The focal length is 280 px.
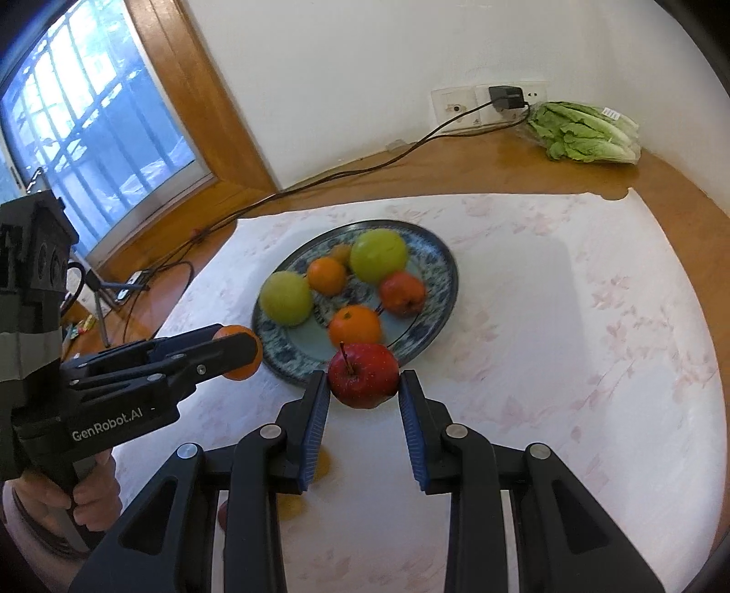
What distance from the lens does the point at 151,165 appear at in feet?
1.859

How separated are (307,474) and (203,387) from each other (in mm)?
207

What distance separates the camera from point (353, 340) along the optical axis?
0.176 meters

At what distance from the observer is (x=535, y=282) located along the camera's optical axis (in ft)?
0.620

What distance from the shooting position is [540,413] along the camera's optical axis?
133mm

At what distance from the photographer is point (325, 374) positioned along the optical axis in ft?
0.376

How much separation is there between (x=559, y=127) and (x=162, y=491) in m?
0.533

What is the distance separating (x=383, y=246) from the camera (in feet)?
0.669

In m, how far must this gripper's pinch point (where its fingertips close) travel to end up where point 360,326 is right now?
0.053

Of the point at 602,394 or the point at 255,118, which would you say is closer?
the point at 602,394

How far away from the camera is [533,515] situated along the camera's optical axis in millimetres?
46

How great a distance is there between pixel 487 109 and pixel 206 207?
0.579m

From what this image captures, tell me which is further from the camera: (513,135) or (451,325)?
(513,135)

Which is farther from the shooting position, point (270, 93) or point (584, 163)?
point (270, 93)

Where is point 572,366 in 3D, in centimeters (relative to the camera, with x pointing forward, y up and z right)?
(14.0, -3.9, 12.9)

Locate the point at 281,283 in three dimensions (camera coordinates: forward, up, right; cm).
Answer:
(20.9, 1.7, -6.6)

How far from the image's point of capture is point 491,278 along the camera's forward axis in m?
0.206

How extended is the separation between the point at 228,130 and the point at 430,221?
1.267 ft

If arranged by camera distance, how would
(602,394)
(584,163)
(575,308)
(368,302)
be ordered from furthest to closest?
(584,163) → (368,302) → (575,308) → (602,394)

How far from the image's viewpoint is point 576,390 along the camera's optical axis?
131mm

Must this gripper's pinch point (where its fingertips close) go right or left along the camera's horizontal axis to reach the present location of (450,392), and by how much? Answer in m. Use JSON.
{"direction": "right", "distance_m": 0.050}

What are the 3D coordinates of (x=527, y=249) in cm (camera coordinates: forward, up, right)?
(21.1, 4.8, 13.8)

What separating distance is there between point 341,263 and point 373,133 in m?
0.347

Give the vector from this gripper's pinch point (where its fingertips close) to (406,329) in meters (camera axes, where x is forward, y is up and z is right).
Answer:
(0.064, 0.020, 0.026)

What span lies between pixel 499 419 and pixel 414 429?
3.34 inches

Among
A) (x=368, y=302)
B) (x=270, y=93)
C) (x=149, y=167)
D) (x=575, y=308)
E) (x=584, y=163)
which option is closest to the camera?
(x=575, y=308)

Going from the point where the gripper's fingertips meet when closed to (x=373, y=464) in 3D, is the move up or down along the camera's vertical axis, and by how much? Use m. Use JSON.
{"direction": "down", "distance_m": 0.057}
